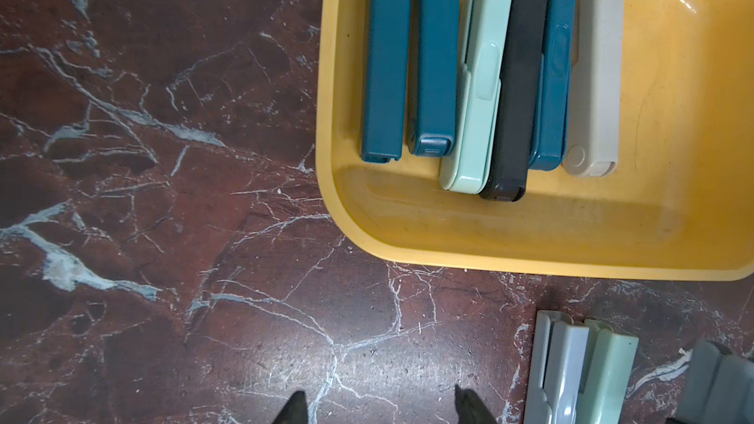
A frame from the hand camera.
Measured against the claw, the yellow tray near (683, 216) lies right.
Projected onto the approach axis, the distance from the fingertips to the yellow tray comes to 20.4 centimetres.
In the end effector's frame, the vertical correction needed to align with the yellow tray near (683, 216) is 4.0 centimetres down.
